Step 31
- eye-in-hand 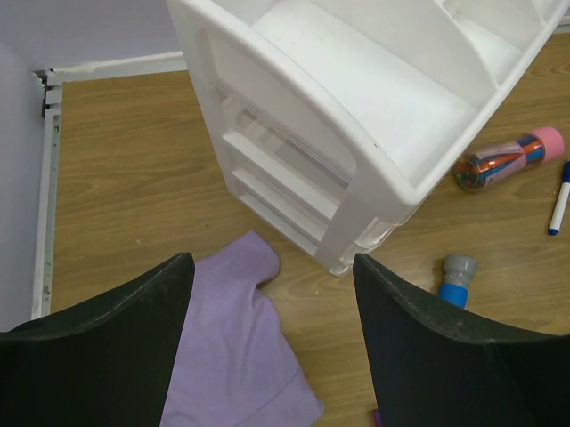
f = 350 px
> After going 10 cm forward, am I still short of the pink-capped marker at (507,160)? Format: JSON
{"result": true}
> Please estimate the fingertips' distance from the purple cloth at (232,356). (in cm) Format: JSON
{"result_cm": 20.9}
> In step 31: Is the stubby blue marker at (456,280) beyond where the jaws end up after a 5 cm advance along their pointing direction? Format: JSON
{"result": true}
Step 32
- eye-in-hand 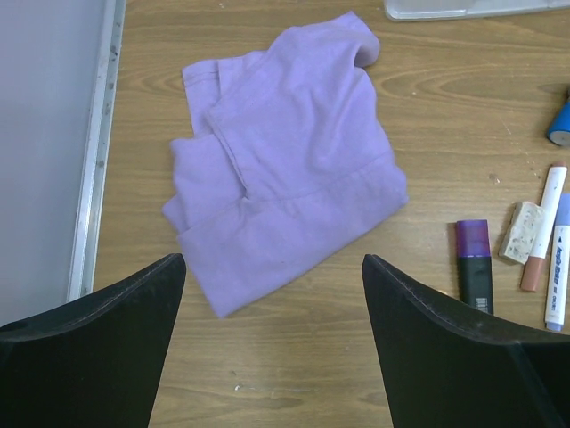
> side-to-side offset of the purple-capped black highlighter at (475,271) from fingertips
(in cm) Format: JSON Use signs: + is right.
{"right_cm": 16.7}
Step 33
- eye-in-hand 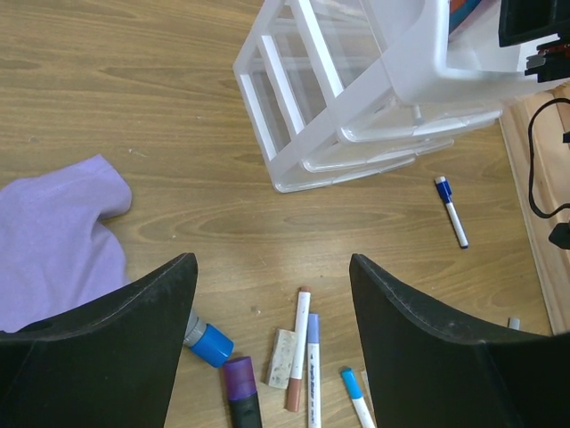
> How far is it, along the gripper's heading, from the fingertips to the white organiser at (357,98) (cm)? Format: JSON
{"result_cm": 14.8}
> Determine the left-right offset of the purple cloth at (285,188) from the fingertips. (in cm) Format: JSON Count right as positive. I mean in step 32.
{"right_cm": 0.5}
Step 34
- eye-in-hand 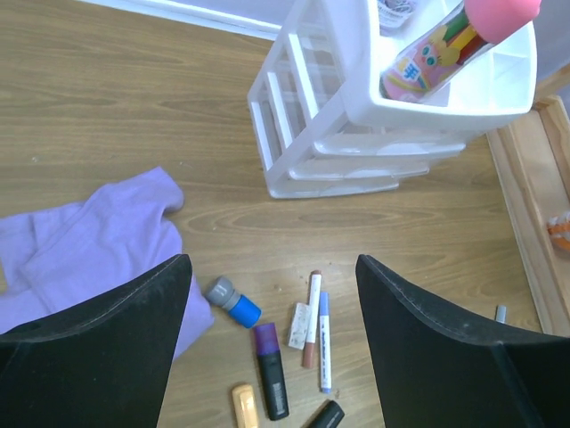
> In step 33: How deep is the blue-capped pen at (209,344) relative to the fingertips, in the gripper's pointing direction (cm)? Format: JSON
{"result_cm": 2.8}
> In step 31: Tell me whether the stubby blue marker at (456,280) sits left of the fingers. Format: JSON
{"result": false}
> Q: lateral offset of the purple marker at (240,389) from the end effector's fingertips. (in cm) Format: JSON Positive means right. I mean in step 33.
{"right_cm": -3.6}
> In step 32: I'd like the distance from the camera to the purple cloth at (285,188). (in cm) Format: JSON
{"result_cm": 28.5}
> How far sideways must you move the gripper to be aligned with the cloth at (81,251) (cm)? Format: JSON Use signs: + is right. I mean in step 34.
{"right_cm": -20.2}
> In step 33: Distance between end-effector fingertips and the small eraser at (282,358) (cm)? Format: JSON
{"result_cm": 22.8}
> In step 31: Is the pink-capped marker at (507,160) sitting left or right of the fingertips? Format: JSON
{"result": "right"}
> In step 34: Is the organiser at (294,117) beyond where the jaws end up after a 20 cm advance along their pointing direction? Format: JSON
{"result": true}
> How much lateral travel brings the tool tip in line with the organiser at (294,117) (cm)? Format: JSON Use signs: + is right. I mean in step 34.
{"right_cm": 1.5}
